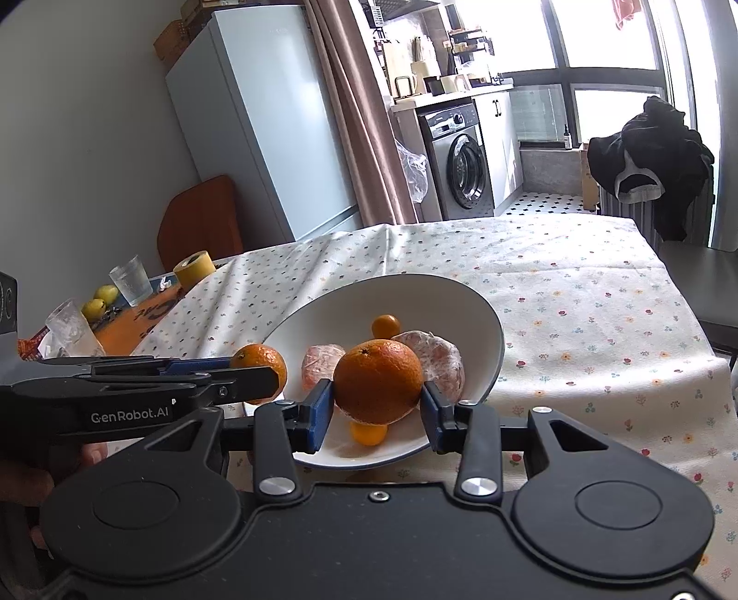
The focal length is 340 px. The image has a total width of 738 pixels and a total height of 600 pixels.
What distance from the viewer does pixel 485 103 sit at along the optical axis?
186.7cm

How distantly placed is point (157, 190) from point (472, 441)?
1.514 metres

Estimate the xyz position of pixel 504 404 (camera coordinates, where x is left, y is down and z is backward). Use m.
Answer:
(-0.086, 0.068, -0.218)

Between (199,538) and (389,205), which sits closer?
(199,538)

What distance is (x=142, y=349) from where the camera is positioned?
0.437m

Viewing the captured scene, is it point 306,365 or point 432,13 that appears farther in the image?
point 432,13

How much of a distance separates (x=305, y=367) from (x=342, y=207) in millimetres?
1061

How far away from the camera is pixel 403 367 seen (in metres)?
0.132

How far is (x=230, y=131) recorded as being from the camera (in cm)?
96.7

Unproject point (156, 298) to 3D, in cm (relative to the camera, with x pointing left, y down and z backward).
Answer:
(48.4, -1.4, -63.9)

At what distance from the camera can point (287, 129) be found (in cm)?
100.1

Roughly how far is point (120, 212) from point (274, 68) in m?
0.809

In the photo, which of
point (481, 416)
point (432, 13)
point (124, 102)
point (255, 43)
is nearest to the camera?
point (481, 416)

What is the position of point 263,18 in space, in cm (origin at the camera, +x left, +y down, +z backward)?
(38.4, -95.0, -79.8)

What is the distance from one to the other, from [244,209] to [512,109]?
2.215 m

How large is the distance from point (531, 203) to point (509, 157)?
38.0 centimetres

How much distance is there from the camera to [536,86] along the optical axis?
81.69 inches

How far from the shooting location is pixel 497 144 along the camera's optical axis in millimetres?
2064

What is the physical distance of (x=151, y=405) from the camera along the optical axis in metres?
0.106

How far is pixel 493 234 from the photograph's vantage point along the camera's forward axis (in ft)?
1.454

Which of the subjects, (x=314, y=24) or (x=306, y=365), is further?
(x=314, y=24)

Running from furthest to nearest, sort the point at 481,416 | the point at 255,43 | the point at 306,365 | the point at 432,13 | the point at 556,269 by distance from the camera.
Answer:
the point at 432,13, the point at 255,43, the point at 556,269, the point at 306,365, the point at 481,416

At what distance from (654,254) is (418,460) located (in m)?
0.352
